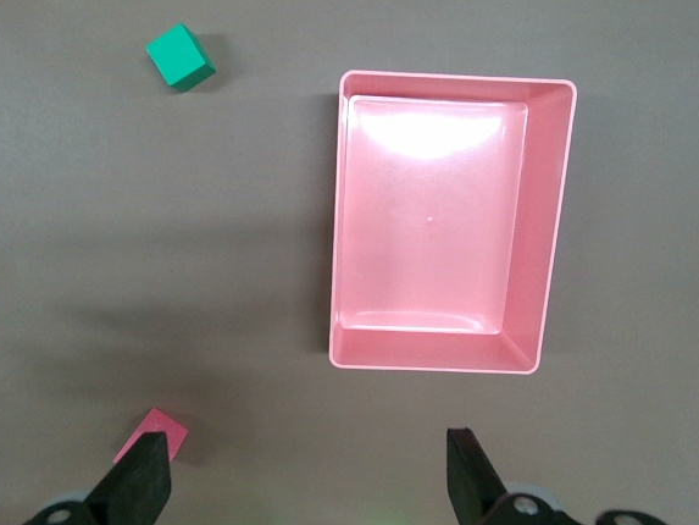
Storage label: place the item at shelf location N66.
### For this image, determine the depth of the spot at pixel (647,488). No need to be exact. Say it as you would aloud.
Seventy centimetres.

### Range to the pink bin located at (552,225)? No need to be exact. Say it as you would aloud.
Fifty-two centimetres.

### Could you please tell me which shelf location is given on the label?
The shelf location given is N66.

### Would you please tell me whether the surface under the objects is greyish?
Yes, it is.

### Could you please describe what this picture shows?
A pink tray, a green block and a pink block sit on a grey surface, with two dark gripper fingers at the bottom edge.

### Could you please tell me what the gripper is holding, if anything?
Nothing is held between its fingers.

